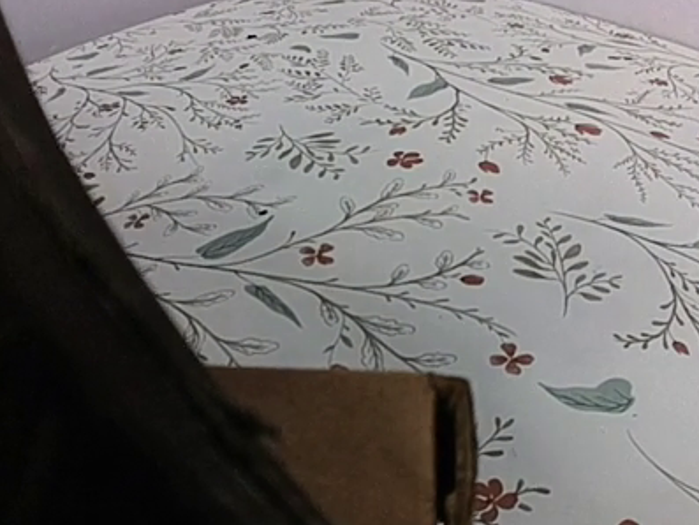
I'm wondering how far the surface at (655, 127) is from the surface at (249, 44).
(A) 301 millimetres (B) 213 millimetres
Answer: A
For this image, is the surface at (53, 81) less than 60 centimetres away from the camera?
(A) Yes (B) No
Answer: A
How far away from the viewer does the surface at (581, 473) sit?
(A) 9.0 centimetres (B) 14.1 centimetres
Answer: B
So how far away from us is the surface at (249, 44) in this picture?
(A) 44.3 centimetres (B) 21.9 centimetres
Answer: A
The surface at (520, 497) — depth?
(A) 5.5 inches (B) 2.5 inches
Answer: A
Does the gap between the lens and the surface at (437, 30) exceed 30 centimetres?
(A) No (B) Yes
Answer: B
